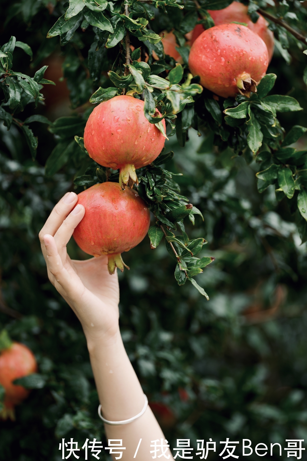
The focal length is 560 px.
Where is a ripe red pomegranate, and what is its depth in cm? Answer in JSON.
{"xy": [123, 137], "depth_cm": 57.9}
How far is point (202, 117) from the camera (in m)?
0.72
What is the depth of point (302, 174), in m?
0.70
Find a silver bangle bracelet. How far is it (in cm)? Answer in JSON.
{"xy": [125, 420], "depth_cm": 72.9}
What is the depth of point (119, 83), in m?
0.60
